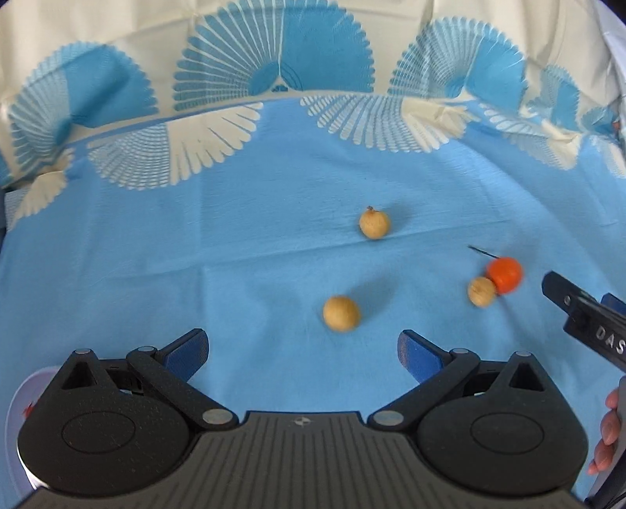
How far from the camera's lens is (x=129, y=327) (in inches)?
8.53

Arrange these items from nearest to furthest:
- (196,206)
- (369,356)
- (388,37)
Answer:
1. (369,356)
2. (196,206)
3. (388,37)

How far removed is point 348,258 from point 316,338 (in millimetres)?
74

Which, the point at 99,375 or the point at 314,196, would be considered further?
the point at 314,196

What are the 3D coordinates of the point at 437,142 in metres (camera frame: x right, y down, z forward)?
(0.165, -0.149, 0.315)

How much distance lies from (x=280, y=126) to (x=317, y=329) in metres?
0.235

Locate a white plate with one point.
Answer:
[18,411]

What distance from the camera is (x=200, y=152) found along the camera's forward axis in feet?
1.005

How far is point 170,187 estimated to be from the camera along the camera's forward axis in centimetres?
28.6

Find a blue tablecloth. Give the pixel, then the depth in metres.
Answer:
[235,255], 0.250 metres

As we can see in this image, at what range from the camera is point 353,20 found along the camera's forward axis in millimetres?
275

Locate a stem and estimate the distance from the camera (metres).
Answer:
(370, 209), 0.248 metres

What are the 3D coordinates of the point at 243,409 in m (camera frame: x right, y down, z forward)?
(-0.045, 0.107, 0.190)

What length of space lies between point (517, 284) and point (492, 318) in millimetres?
41

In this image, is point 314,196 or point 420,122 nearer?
point 314,196

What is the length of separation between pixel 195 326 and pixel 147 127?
273 mm

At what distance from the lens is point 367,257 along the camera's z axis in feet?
0.813

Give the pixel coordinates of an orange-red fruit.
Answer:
[505, 275]

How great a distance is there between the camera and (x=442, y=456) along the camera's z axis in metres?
0.044

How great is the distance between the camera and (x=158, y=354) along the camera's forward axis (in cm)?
9.4

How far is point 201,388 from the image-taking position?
0.647 ft
